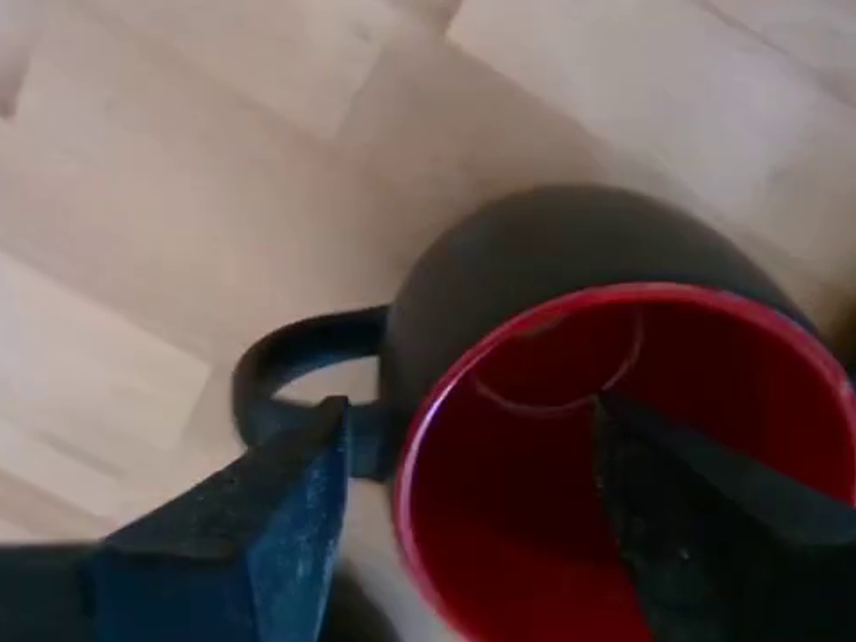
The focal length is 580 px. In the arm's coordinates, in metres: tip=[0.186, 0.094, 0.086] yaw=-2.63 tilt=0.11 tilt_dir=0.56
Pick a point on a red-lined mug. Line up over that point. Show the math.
Red-lined mug: at (518, 473)
Going straight down, the gripper lands at: (483, 273)
Gap right in the picture ≈ 0.013 m
Gap up in the picture ≈ -0.045 m
Picture right, in the arm's axes = (cos(yaw), sin(yaw)) = (cos(-2.63), sin(-2.63)) = (-0.872, -0.490)
Picture up, in the arm's axes = (-sin(yaw), cos(yaw)) = (0.490, -0.872)
Move = gap right × picture right + gap up × picture up = 0.013 × (-0.872, -0.490) + (-0.045) × (0.490, -0.872) = (-0.033, 0.033) m
Target = tip + move = (0.186, 0.094) + (-0.033, 0.033) = (0.153, 0.127) m
Length of the move = √((-0.033)² + 0.033²) = 0.047 m
Lined up to begin with (within 0.02 m)? 0.047 ≥ 0.02, so no
